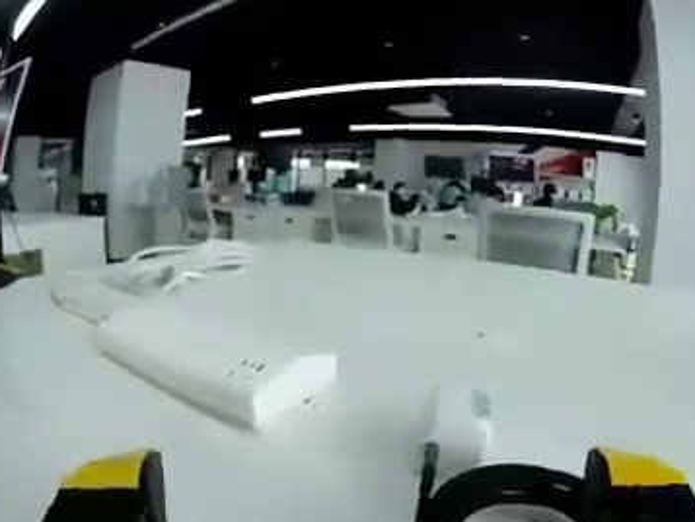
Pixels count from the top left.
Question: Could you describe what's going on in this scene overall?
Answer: A white table in an office holds a long white box-shaped object, a bundle of white cable and a smaller white object. Behind it are desks, chairs and some people in the distance, under a dark ceiling with bright strip lights. Yellow and black parts show at the bottom edge of the view.

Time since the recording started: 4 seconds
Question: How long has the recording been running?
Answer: The recording has been running for 4 seconds.

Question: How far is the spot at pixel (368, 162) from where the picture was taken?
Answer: Approx. 16 feet

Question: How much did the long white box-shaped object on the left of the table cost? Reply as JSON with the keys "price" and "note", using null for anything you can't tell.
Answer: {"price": null, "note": "The price can't be told from the photo."}

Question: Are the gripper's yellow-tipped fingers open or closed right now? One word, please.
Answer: Open

